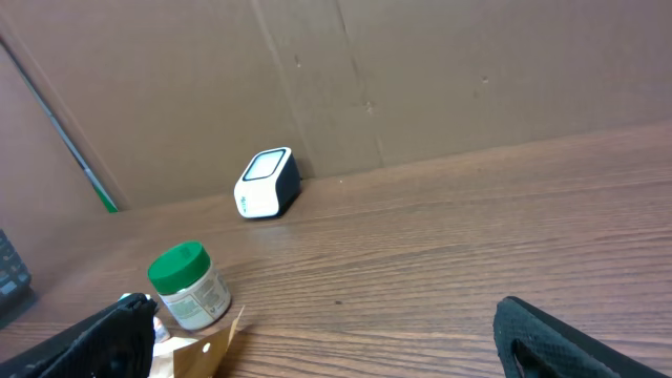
How far forward, along the gripper's axis, is the jar at pixel (x=183, y=274) from the tips of the jaws? Round it. Around 22 cm
How much lateral travel brings the tool tip in line with the jar at pixel (x=183, y=274)? Round it. 16 cm left
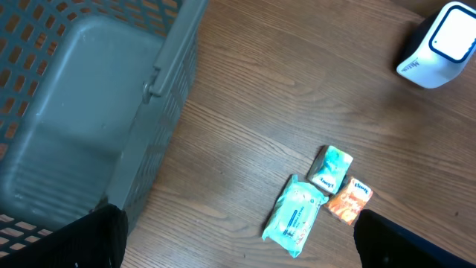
How far forward, along the gripper's axis, is the grey plastic basket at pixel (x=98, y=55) from the tips of the jaws? Round it. Around 37 cm
How much lateral travel brings the tool tip in line with the grey plastic basket? Round it. 25 cm left
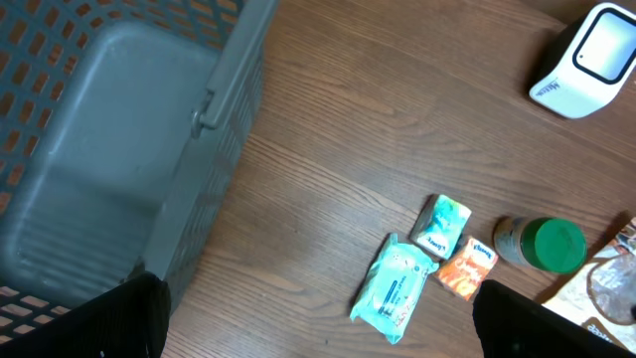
How far forward, along the gripper's axis, is the grey plastic basket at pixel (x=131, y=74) from the tips of the jaws? Round it. Around 37 cm
How much lateral travel brings the tool tip in line with the grey plastic basket? Round it. 25 cm left
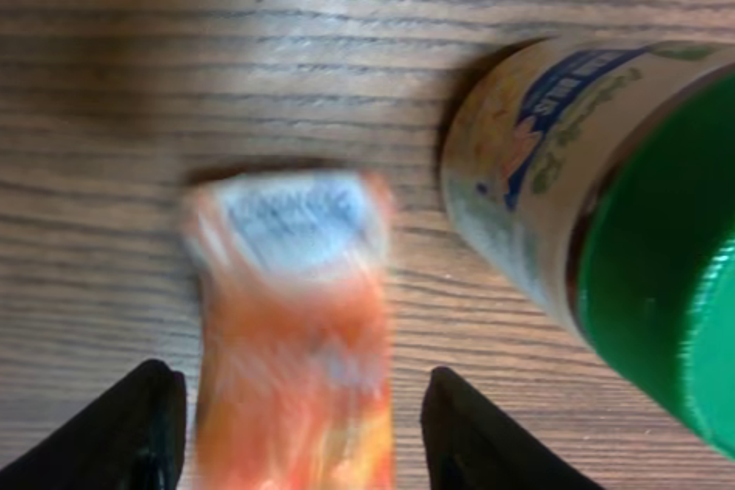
How much lateral travel brings the tool tip in line with the jar? Round it. 5 cm right
